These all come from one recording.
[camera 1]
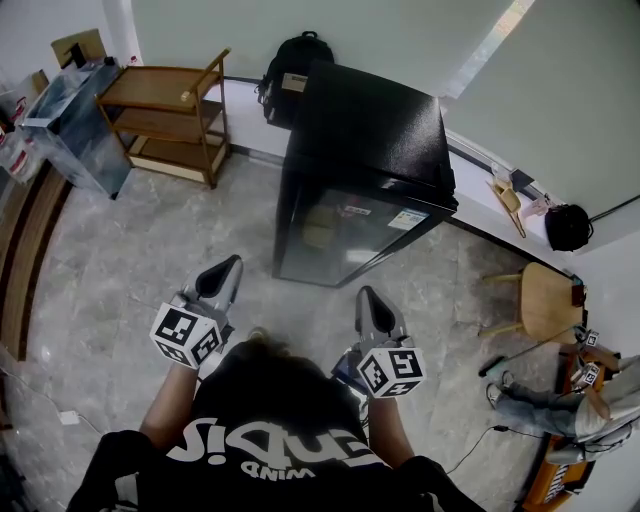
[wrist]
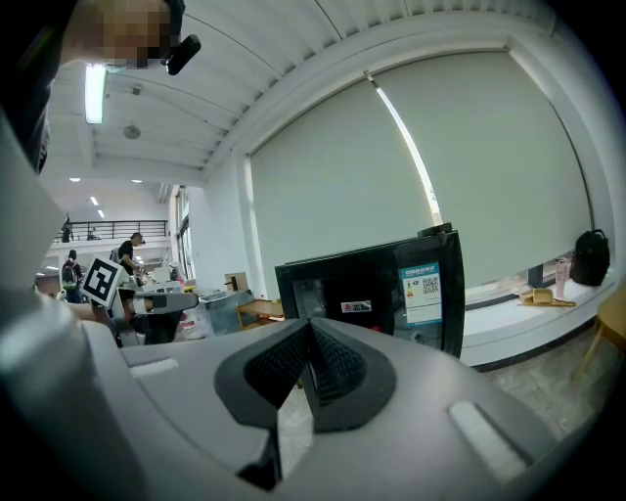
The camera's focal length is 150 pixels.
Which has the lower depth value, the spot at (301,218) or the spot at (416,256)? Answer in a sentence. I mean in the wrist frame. From the camera's viewpoint, the closer of the spot at (301,218) and the spot at (416,256) is the spot at (416,256).
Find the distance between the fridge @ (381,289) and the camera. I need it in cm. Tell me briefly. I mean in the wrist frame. The fridge @ (381,289) sits 23.8 centimeters from the camera.
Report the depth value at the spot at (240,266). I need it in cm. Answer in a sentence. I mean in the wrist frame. Measured from the camera, the spot at (240,266) is 159.6 centimeters away.
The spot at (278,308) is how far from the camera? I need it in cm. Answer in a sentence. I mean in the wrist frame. The spot at (278,308) appears at a camera distance of 108.3 centimeters.
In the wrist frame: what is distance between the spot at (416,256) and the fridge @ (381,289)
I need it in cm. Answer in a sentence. The 3D distance between the spot at (416,256) and the fridge @ (381,289) comes to 7.9 centimeters.
